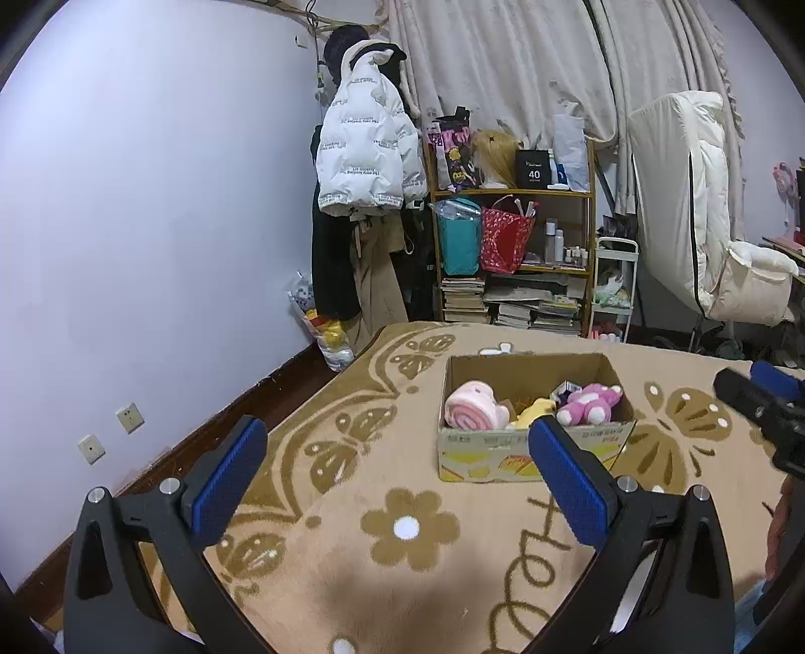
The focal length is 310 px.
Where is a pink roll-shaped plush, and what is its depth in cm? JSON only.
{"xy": [471, 409], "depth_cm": 34.5}
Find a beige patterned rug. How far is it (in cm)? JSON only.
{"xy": [347, 548], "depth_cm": 28.7}
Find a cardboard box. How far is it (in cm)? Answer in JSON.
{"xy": [476, 457], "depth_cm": 33.4}
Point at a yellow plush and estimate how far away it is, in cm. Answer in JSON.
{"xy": [543, 407], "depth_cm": 40.2}
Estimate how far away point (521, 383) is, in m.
0.437
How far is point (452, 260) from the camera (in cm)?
127.4
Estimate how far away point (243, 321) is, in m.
1.158
